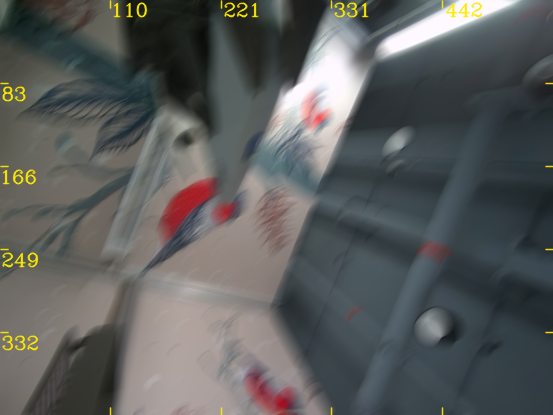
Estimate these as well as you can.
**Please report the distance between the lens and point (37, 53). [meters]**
0.56 m.

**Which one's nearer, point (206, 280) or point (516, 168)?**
Point (206, 280).

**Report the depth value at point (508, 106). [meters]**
1.57 m.

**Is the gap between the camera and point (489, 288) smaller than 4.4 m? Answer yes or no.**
Yes.

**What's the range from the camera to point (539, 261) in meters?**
1.37 m.

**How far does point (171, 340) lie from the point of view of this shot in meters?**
0.59 m.

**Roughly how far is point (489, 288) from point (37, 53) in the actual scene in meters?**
2.90 m.

